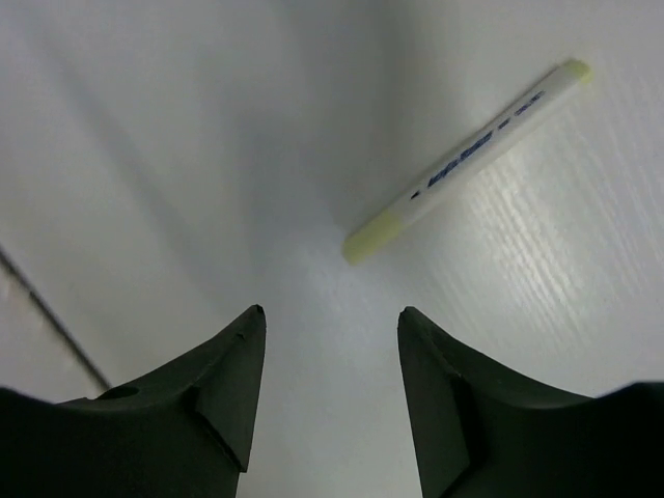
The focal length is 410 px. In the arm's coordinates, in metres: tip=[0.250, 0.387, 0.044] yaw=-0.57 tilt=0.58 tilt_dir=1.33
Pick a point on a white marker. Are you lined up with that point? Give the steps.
White marker: pixel (552, 92)
Where the gripper would land: (357, 262)
Gap right in the picture ≈ 0.079 m
Gap up in the picture ≈ 0.077 m
Picture right, in the arm's axes = (cos(yaw), sin(yaw)) = (cos(-0.57), sin(-0.57)) = (0.842, -0.540)
Picture up, in the arm's axes = (-sin(yaw), cos(yaw)) = (0.540, 0.842)
Move = gap right × picture right + gap up × picture up = 0.079 × (0.842, -0.540) + 0.077 × (0.540, 0.842) = (0.108, 0.022) m
Target = tip + move = (0.250, 0.387) + (0.108, 0.022) = (0.358, 0.409) m
Distance to move = √(0.108² + 0.022²) = 0.110 m
Lined up (within 0.02 m)? 0.110 ≥ 0.02, so no
